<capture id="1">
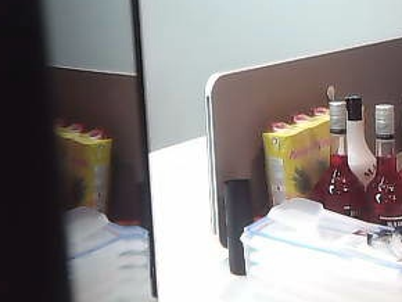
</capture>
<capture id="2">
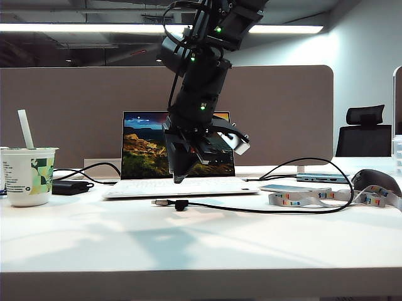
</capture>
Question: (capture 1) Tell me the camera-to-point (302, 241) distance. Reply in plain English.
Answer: Seen from the camera, point (302, 241) lies at a depth of 3.1 feet.

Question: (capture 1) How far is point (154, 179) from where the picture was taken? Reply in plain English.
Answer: The distance between the lens and point (154, 179) is 5.7 feet.

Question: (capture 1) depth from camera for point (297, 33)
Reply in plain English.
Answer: The estimated depth of point (297, 33) from the camera is 8.6 feet.

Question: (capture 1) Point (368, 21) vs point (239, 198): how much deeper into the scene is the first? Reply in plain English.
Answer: Seen from the camera, point (368, 21) lies further off than point (239, 198) by about 4.2 feet.

